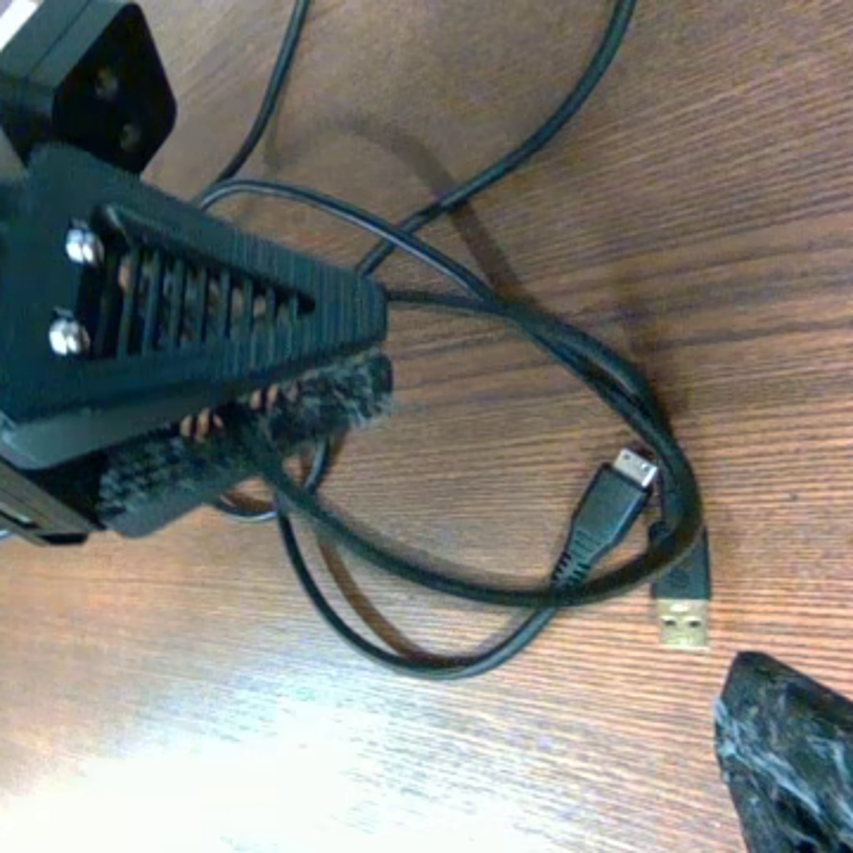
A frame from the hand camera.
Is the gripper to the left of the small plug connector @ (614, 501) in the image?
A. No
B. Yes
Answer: B
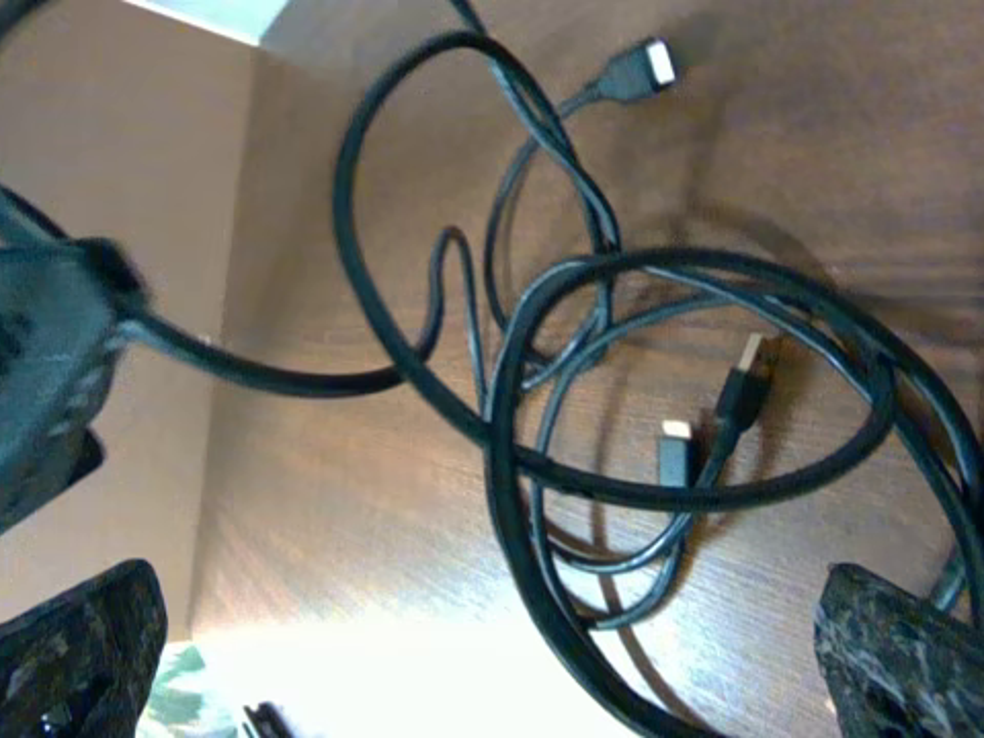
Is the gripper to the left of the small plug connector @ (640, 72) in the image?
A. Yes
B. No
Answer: A
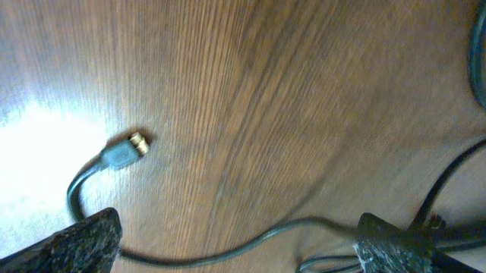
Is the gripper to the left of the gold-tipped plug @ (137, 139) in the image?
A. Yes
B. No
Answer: B
